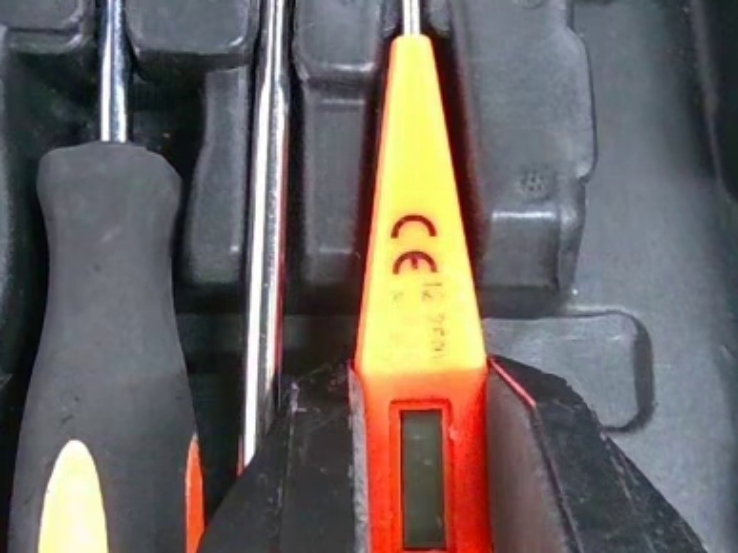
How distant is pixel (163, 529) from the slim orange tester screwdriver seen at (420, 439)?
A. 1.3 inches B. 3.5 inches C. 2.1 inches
A. 1.3 inches
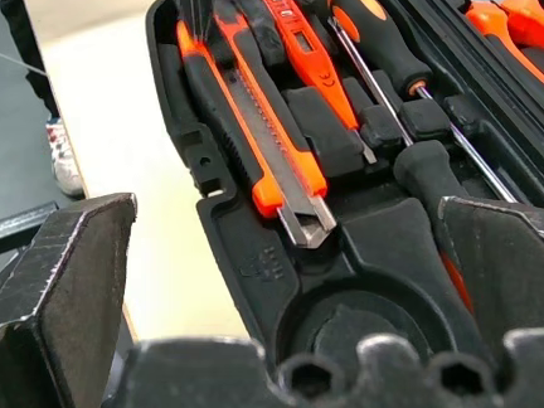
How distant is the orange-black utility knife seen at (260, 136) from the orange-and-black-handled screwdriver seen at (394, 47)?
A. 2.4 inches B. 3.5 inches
B. 3.5 inches
